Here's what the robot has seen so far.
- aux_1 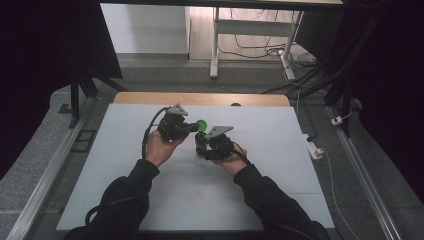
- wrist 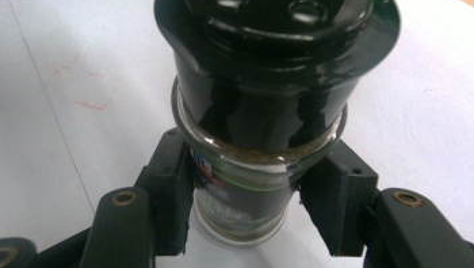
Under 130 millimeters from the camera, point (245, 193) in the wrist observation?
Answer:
yes
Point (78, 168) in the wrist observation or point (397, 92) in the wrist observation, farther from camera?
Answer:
point (397, 92) in the wrist observation
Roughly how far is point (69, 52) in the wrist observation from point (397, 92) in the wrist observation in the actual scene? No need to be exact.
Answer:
roughly 205 millimeters
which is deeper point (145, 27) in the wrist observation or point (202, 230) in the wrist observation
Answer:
point (145, 27) in the wrist observation
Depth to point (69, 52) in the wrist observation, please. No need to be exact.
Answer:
roughly 183 millimeters
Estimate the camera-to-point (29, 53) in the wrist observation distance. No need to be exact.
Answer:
roughly 181 millimeters
